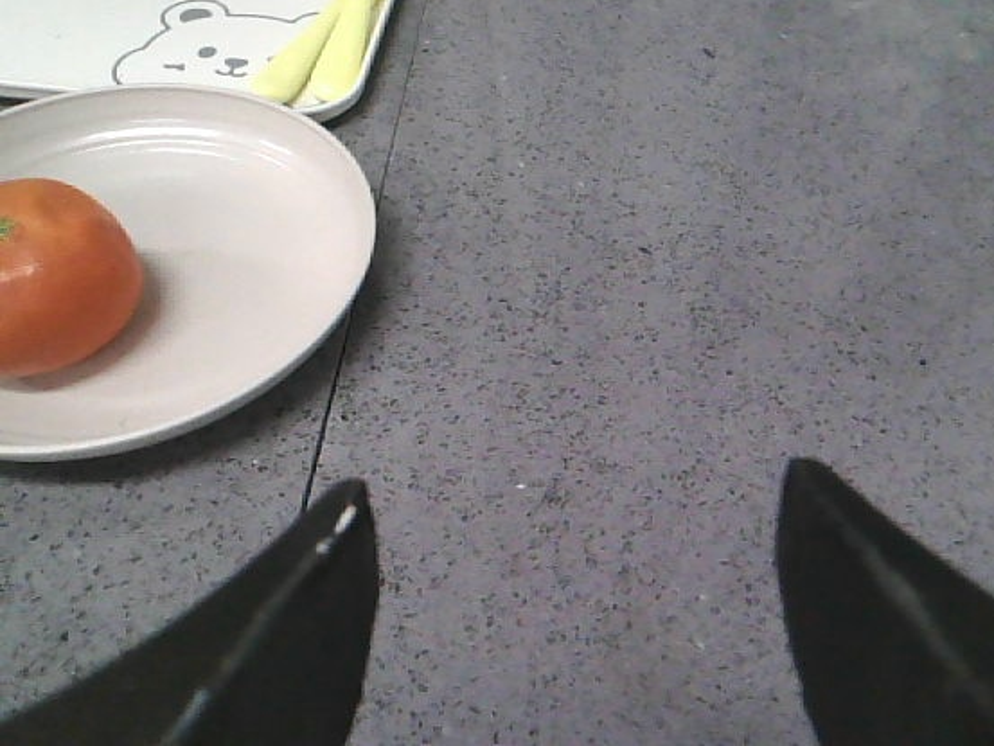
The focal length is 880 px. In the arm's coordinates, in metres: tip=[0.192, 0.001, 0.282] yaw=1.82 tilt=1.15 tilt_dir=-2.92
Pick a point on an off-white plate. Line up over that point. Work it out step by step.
Off-white plate: pixel (245, 207)
Going straight down, the gripper lands: below the image
Gap right in the image ≈ -0.139 m
Gap up in the image ≈ 0.247 m
Image right, in the arm's axes = (cos(yaw), sin(yaw)) = (cos(1.82), sin(1.82)) = (-0.247, 0.969)
Image up, in the arm's axes = (-sin(yaw), cos(yaw)) = (-0.969, -0.247)
Move = gap right × image right + gap up × image up = -0.139 × (-0.247, 0.969) + 0.247 × (-0.969, -0.247) = (-0.205, -0.196) m
Goal = tip + move = (0.192, 0.001) + (-0.205, -0.196) = (-0.013, -0.195) m
Distance to move = √((-0.205)² + (-0.196)²) = 0.284 m
Already lined up (within 0.02 m)? 0.284 ≥ 0.02, so no
